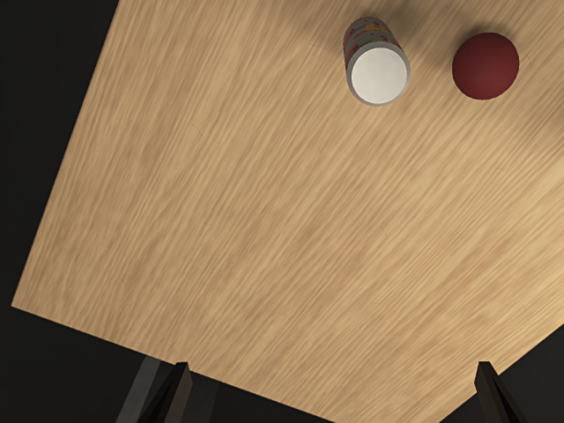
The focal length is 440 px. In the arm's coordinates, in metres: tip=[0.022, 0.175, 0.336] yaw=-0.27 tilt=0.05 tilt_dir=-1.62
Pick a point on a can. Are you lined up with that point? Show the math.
Can: at (374, 63)
Where the gripper would land: (331, 46)
Error right in the picture ≈ 0.034 m
Error up in the picture ≈ 0.015 m (measured parallel to the ground, though from here the point appears below the landing spot)
Picture right, in the arm's axes = (cos(yaw), sin(yaw)) = (cos(-0.27), sin(-0.27)) = (0.964, -0.267)
Picture up, in the arm's axes = (-sin(yaw), cos(yaw)) = (0.267, 0.964)
Move = error right · picture right + error up · picture up = 0.034 · (0.964, -0.267) + 0.015 · (0.267, 0.964) = (0.037, 0.005) m
Target = tip + move = (0.022, 0.175) + (0.037, 0.005) = (0.059, 0.180) m
Length of the move = √(0.037² + 0.005²) = 0.037 m
Lined up (within 0.02 m)? 0.037 ≥ 0.02, so no
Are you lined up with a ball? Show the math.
Ball: at (486, 66)
Where the gripper would land: (331, 46)
Error right in the picture ≈ 0.148 m
Error up in the picture ≈ -0.003 m
Picture right, in the arm's axes = (cos(yaw), sin(yaw)) = (cos(-0.27), sin(-0.27)) = (0.964, -0.267)
Picture up, in the arm's axes = (-sin(yaw), cos(yaw)) = (0.267, 0.964)
Move = error right · picture right + error up · picture up = 0.148 · (0.964, -0.267) + (-0.003) · (0.267, 0.964) = (0.142, -0.042) m
Target = tip + move = (0.022, 0.175) + (0.142, -0.042) = (0.164, 0.133) m
Length of the move = √(0.142² + (-0.042)²) = 0.148 m
Lined up (within 0.02 m)? 0.148 ≥ 0.02, so no
